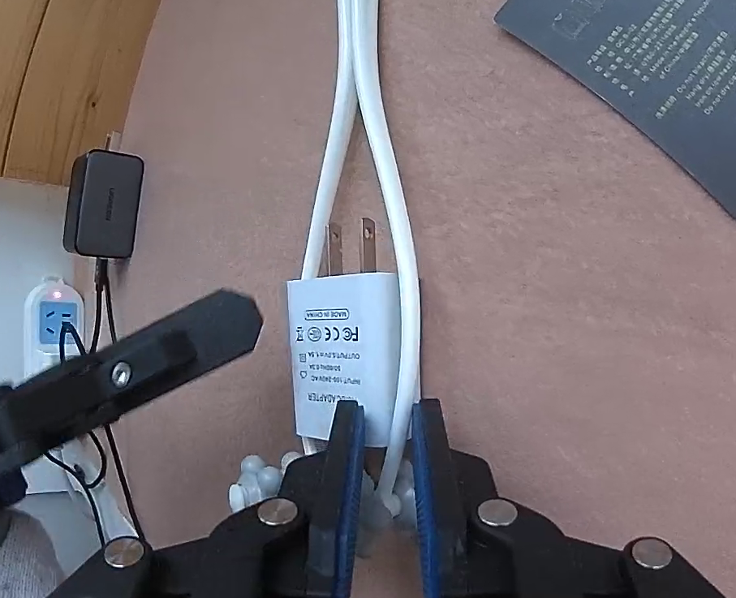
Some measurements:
> If I'm looking through this camera, how far away is the dark printed card located at <693, 70>?
10cm
> distance from camera to the black charger located at <105, 204>?
31cm
> Which one is farther, camera-wise: the point at <479, 194> or the point at <596, 316>?
The point at <479, 194>
> How far off is the white plug adapter located at <344, 363> from whoever took this picture?
15cm
> Compute the depth of the point at <628, 40> in camera coordinates.
11cm
> Depth estimate for the point at <189, 288>, please.
27cm
> Compare the depth of the point at <384, 183> and the point at <667, 204>. Which is farther?
The point at <384, 183>
> How far is the black charger located at <105, 204> to the dark printed card located at <693, 70>?
34cm
